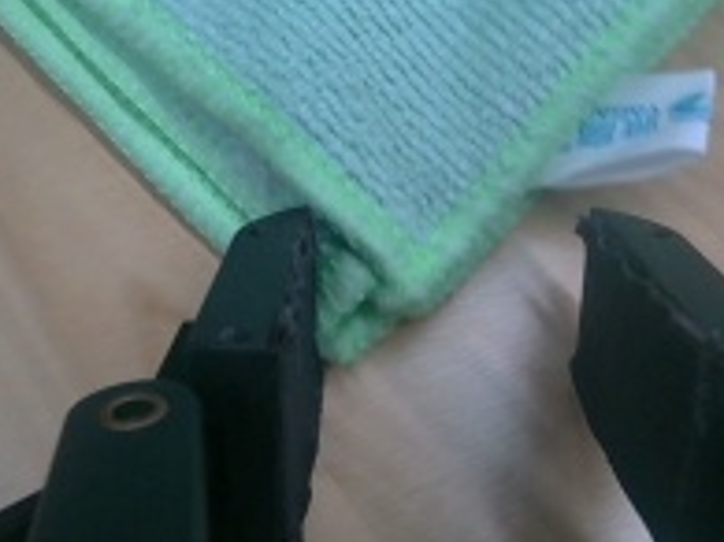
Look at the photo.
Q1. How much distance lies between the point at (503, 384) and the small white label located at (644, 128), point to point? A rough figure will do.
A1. Straight line: 4 centimetres.

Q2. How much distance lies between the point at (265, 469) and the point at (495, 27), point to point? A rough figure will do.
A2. Straight line: 7 centimetres.

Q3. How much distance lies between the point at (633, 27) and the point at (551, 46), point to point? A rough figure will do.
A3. Straight line: 1 centimetre.

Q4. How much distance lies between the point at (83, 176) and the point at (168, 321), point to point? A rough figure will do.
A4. Straight line: 3 centimetres.

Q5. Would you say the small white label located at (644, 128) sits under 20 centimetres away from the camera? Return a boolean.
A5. true

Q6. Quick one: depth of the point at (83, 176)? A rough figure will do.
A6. It's about 12 centimetres away.

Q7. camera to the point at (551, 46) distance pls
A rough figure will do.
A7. Its depth is about 11 centimetres.

